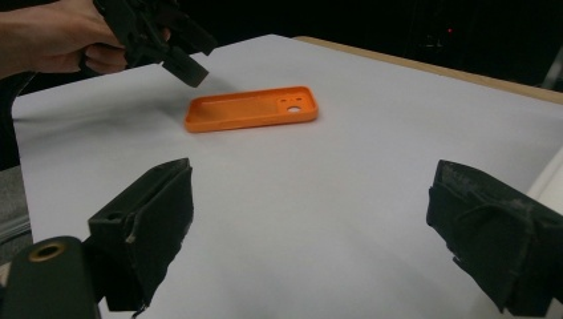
Quick one: depth of pixel (472, 15)? No need to be exact. Pixel (472, 15) sits about 159 centimeters away.
Camera distance of pixel (39, 51)? No need to be exact. Somewhere near 29 centimeters.
Which is closer to where the photo was taken from, pixel (534, 290) or pixel (259, 20)? Pixel (534, 290) is closer to the camera.
